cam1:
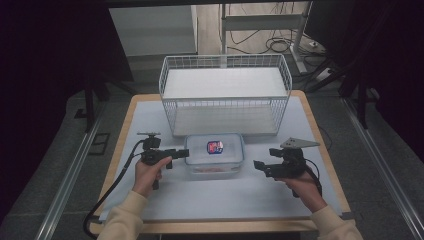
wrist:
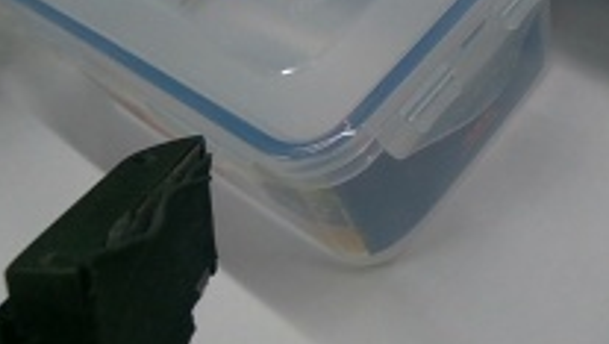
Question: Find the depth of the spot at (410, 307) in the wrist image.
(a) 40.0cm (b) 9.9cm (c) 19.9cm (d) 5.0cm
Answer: c

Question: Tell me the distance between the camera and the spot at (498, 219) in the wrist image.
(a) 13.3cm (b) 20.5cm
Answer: b

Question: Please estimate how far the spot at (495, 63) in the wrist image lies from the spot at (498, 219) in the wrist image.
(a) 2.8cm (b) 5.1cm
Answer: b

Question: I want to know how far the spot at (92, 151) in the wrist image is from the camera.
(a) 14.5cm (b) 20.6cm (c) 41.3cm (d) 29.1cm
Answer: d

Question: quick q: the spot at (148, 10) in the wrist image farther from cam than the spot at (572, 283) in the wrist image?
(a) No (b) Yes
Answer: b

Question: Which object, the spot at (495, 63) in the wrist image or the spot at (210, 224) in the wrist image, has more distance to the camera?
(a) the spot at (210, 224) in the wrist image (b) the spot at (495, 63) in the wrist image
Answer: b

